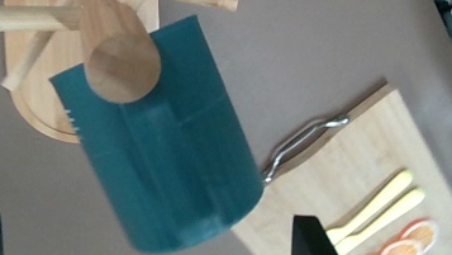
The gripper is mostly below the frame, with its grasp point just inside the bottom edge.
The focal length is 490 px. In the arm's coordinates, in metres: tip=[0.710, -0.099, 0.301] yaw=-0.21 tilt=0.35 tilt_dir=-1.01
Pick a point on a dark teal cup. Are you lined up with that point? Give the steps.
Dark teal cup: pixel (169, 154)
Going straight down, the gripper lands at: (126, 173)
Gap right in the image ≈ 0.017 m
Gap up in the image ≈ 0.010 m
Image right, in the arm's axes = (cos(yaw), sin(yaw)) = (cos(-0.21), sin(-0.21)) = (0.978, -0.208)
Image up, in the arm's axes = (-sin(yaw), cos(yaw)) = (0.208, 0.978)
Move = gap right × image right + gap up × image up = 0.017 × (0.978, -0.208) + 0.010 × (0.208, 0.978) = (0.019, 0.006) m
Goal = tip + move = (0.710, -0.099) + (0.019, 0.006) = (0.729, -0.093) m
Distance to move = √(0.019² + 0.006²) = 0.01992 m
Lined up (within 0.02 m)? 0.01992 < 0.02, so yes
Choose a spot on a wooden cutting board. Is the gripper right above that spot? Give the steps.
Wooden cutting board: pixel (332, 178)
Going straight down, the gripper lands at: (126, 173)
Gap right in the image ≈ 0.264 m
Gap up in the image ≈ -0.202 m
Image right, in the arm's axes = (cos(yaw), sin(yaw)) = (cos(-0.21), sin(-0.21)) = (0.978, -0.208)
Image up, in the arm's axes = (-sin(yaw), cos(yaw)) = (0.208, 0.978)
Move = gap right × image right + gap up × image up = 0.264 × (0.978, -0.208) + (-0.202) × (0.208, 0.978) = (0.216, -0.252) m
Goal = tip + move = (0.710, -0.099) + (0.216, -0.252) = (0.926, -0.351) m
Distance to move = √(0.216² + (-0.252)²) = 0.332 m
Lined up (within 0.02 m)? 0.332 ≥ 0.02, so no
